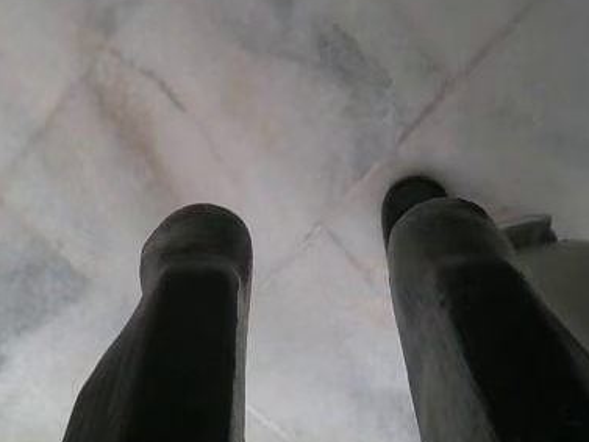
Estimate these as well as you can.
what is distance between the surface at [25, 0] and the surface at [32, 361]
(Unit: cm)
36.0 centimetres
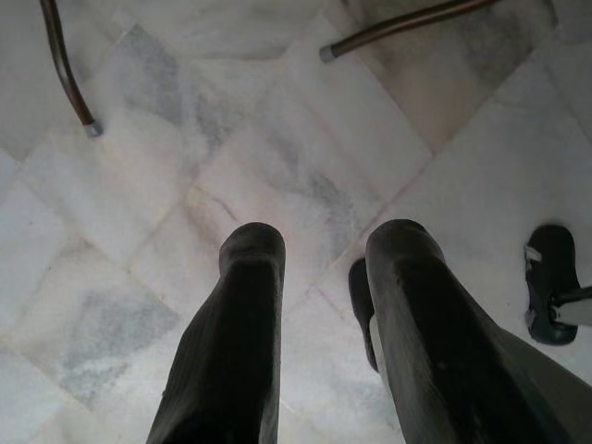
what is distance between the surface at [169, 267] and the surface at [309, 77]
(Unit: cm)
39.6 centimetres
